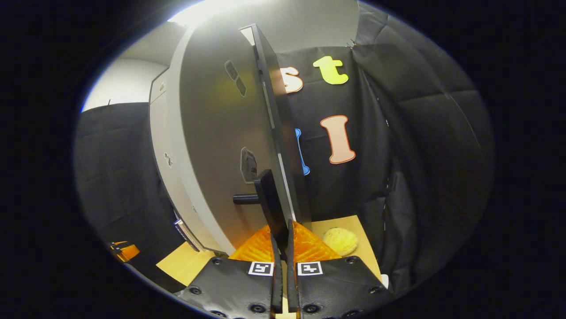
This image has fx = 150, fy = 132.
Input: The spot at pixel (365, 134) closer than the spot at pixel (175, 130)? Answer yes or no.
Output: no
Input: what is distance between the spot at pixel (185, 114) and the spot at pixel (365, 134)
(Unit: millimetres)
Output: around 921 mm
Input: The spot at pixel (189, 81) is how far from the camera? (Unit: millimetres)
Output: around 73 mm
